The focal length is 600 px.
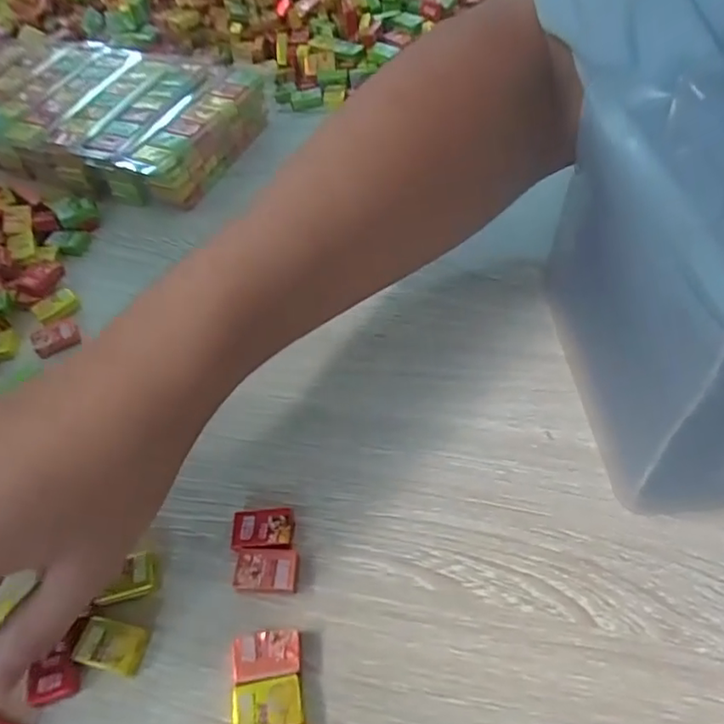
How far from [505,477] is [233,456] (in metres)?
0.131

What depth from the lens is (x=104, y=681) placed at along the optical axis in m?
0.239

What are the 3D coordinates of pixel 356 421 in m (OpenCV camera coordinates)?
(-0.003, 0.030, 0.302)

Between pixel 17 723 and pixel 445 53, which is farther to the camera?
pixel 445 53

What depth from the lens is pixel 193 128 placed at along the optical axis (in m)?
0.420

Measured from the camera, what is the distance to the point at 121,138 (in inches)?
16.24

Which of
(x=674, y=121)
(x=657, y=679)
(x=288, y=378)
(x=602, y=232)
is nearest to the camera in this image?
(x=657, y=679)

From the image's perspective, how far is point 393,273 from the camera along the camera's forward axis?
0.948ft

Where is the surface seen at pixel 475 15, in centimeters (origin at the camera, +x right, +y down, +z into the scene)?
(5.4, -16.3, 28.4)

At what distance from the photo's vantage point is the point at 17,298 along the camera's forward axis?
1.253 ft

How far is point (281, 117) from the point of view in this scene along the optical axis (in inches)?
20.20

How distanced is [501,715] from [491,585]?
4.6 centimetres

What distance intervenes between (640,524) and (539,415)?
0.065 meters

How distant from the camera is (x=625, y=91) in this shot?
24.7 cm

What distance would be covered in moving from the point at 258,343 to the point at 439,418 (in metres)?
0.101

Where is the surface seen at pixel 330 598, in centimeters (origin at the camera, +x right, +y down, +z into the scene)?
(-1.3, 9.8, 24.9)

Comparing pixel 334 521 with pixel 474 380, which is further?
pixel 474 380

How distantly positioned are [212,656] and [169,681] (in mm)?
18

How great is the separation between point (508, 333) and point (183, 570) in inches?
7.87

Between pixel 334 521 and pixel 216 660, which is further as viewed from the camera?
pixel 334 521

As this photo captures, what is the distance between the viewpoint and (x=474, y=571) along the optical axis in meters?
0.249

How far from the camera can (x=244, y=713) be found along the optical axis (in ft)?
0.722

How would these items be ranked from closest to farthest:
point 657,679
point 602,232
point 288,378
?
point 657,679 → point 602,232 → point 288,378
